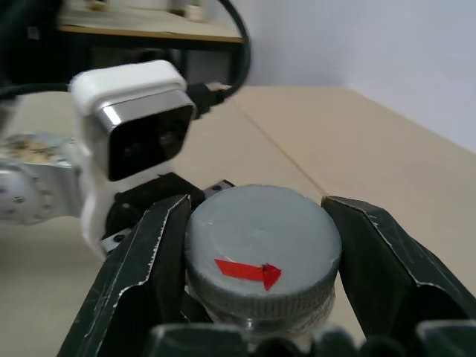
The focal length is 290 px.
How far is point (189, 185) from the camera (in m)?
0.167
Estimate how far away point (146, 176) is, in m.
0.161
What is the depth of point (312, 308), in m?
0.075
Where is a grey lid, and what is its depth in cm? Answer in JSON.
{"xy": [253, 224], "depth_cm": 8.6}
